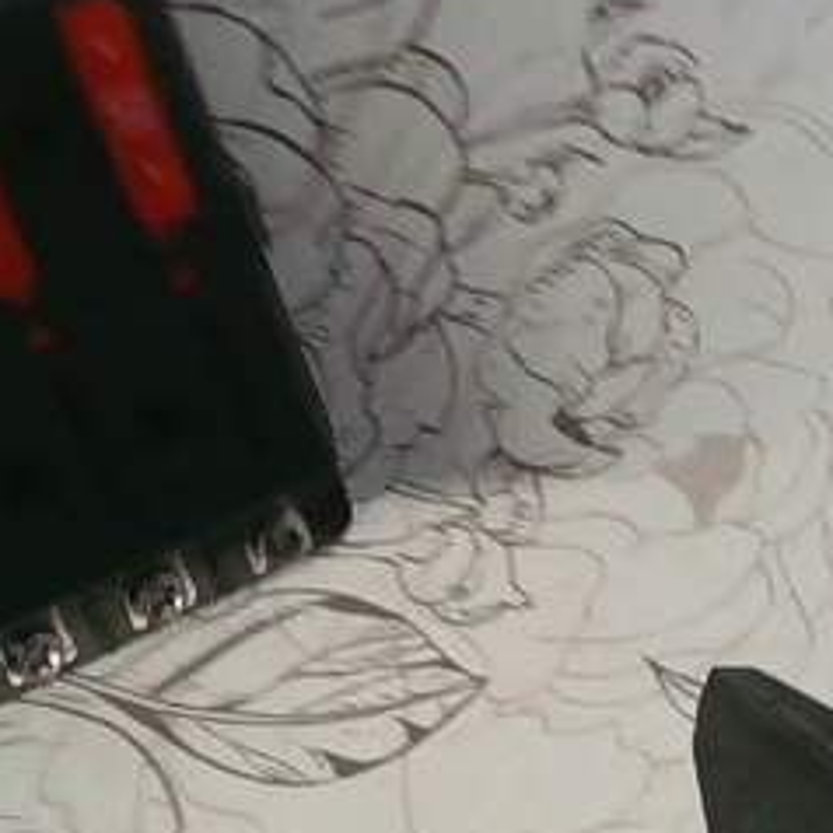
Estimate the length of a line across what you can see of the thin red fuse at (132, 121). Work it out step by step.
Actual span ≈ 2.4 cm
Edge pixels: (84, 1), (177, 231)
Span in the image = √((177 − 84)² + (231 − 1)²) = 248 px
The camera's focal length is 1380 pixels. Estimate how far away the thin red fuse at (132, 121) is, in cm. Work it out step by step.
Distance = focal length × actual span ÷ span in the image = 1380 × 2.4 ÷ 248 = 13.4 cm
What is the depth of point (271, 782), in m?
0.179
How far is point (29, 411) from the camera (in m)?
0.143
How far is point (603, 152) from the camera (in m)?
0.164
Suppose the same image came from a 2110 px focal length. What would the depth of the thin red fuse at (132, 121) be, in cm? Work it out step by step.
Distance = focal length × actual span ÷ span in the image = 2110 × 2.4 ÷ 248 = 20.4 cm
